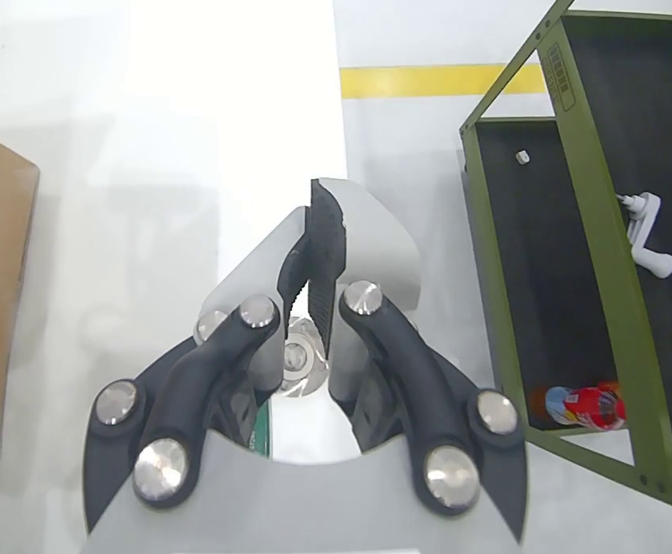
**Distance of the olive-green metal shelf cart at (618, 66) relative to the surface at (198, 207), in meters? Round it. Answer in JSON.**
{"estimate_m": 0.68}

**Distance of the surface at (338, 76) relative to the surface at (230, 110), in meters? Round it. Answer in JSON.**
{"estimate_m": 0.10}

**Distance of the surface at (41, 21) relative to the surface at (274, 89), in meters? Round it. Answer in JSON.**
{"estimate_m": 0.25}

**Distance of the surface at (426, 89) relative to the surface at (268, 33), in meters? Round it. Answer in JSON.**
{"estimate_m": 0.79}

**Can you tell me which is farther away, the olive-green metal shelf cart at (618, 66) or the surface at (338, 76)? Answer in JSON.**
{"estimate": "olive-green metal shelf cart at (618, 66)"}

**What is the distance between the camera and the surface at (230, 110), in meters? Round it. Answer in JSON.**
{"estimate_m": 0.32}

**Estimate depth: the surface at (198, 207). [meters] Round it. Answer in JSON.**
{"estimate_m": 0.31}

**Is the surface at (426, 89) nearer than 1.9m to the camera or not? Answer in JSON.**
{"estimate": true}

